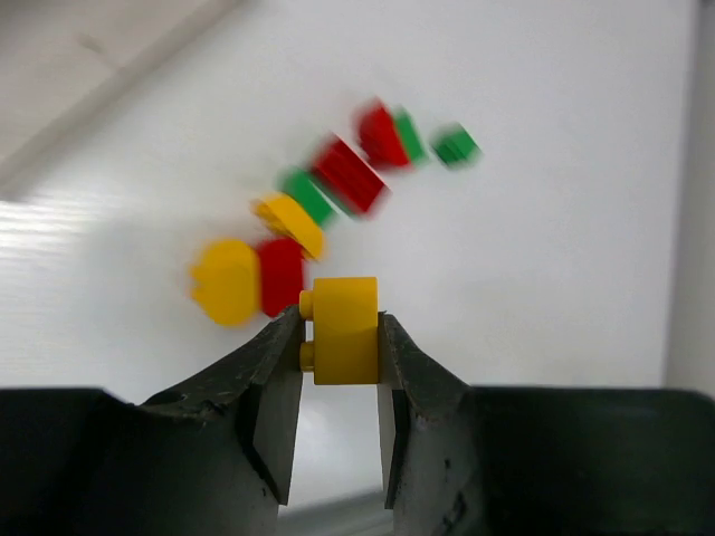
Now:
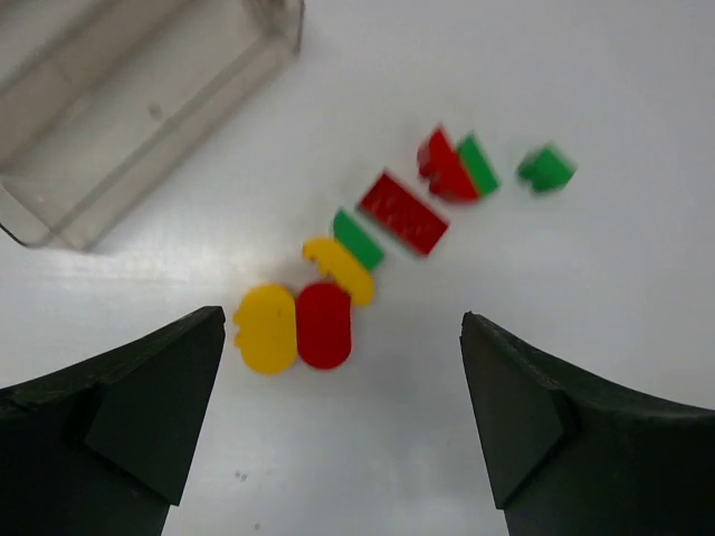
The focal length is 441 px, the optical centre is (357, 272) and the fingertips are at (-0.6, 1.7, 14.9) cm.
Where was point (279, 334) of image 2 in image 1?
[242, 289]
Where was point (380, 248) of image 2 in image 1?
[329, 208]
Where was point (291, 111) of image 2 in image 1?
[235, 61]
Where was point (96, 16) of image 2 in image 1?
out of view
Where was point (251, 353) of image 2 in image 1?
[213, 307]
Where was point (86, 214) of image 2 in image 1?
[11, 155]
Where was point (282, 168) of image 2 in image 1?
[227, 120]
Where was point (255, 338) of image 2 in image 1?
[216, 293]
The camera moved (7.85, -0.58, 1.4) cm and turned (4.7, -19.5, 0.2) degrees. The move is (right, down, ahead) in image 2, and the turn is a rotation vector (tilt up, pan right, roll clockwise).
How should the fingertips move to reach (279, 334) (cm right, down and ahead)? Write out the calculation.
In image 1: (242, 289)
Lens distortion: small
Corrected for the turn = (242, 289) rotated by (-4.7, 19.5, -0.2) degrees = (395, 325)
Shift in x = 395 - 279 = 116 px
Pixels from centre = 395 - 357 = 38 px
Depth = (focal length * move right - pixels from centre * move ahead) / shift = (441 * 7.85 - 38 * 1.4) / 116 = (3461.85 - 53.2) / 116 = 3408.65 / 116 = 29.4 cm
Right of the camera = (x - centre x) * depth / focal length = (279 - 357) * 29.4 / 441 = -5.2 cm
Down from the camera = (y - centre y) * depth / focal length = (334 - 272) * 29.4 / 441 = 4.1 cm
From the fingertips = (right, down, depth) - fingertips = (-5.2, 4.1, 29.4) - (-0.6, 1.7, 14.9) = (-4.6, 2.4, 14.5) cm
Between the fingers? no
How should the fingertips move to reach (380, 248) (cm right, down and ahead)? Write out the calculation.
In image 1: (329, 208)
Lens distortion: small
Corrected for the turn = (329, 208) rotated by (-4.7, 19.5, -0.2) degrees = (482, 243)
Shift in x = 482 - 380 = 102 px
Pixels from centre = 482 - 357 = 125 px
Depth = (focal length * move right - pixels from centre * move ahead) / shift = (441 * 7.85 - 125 * 1.4) / 102 = (3461.85 - 175) / 102 = 3286.85 / 102 = 32.2 cm
Right of the camera = (x - centre x) * depth / focal length = (380 - 357) * 32.2 / 441 = 1.7 cm
Down from the camera = (y - centre y) * depth / focal length = (248 - 272) * 32.2 / 441 = -1.8 cm
From the fingertips = (right, down, depth) - fingertips = (1.7, -1.8, 32.2) - (-0.6, 1.7, 14.9) = (2.3, -3.5, 17.3) cm
Between the fingers? no
